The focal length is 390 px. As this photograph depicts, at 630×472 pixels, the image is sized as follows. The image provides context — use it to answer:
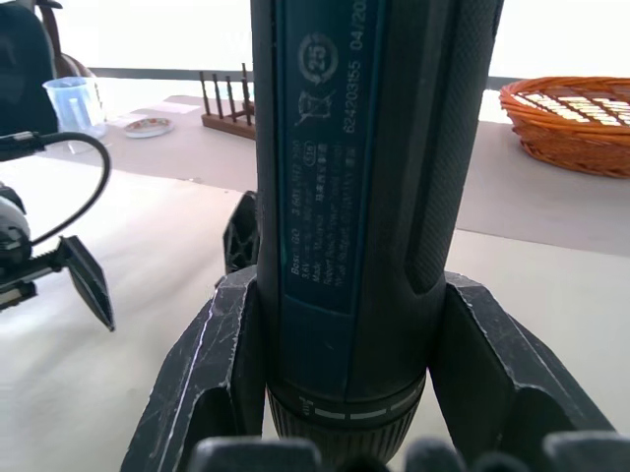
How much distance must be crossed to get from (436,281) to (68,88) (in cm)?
75.9

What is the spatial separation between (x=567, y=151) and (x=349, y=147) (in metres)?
0.523

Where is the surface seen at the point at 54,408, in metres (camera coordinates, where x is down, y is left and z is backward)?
(0.106, 0.161, -0.236)

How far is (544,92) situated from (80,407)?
721 mm

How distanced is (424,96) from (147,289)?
1.053 ft

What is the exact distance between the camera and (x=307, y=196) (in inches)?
2.37

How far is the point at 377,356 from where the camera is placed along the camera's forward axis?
0.229 ft

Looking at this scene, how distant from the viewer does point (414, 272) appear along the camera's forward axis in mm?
64

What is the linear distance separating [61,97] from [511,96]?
714 millimetres

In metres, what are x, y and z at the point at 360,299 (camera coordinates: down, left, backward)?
(0.010, -0.008, -0.064)

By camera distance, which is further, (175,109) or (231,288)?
(175,109)

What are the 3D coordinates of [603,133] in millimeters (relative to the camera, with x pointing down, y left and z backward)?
(-115, -322, -424)

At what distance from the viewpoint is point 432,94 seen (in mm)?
54

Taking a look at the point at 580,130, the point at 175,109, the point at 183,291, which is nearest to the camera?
the point at 183,291

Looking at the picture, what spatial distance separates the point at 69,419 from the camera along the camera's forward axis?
230mm

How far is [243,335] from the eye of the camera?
6.5 centimetres

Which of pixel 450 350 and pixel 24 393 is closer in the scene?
pixel 450 350

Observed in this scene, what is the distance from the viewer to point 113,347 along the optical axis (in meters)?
0.276

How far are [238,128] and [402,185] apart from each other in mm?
640

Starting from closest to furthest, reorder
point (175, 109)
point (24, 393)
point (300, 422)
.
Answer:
point (300, 422)
point (24, 393)
point (175, 109)

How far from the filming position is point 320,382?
7.4 centimetres

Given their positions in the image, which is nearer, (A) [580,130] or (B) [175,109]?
(A) [580,130]

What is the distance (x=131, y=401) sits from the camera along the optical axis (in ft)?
0.783
